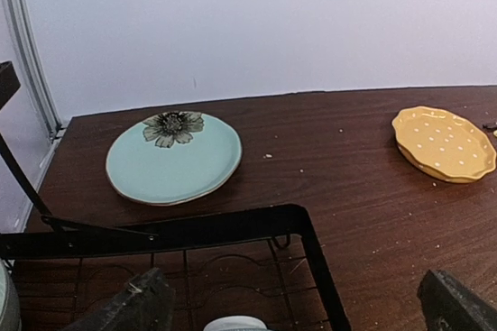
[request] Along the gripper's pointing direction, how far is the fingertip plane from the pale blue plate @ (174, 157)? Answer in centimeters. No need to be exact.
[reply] It's 30 centimeters.
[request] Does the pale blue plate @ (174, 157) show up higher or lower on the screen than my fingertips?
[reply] The pale blue plate @ (174, 157) is higher in the picture.
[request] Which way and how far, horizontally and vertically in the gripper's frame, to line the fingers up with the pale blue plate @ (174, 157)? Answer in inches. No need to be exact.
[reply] To line the gripper up with the pale blue plate @ (174, 157) in its own frame, it should move 7 inches left and 5 inches down.
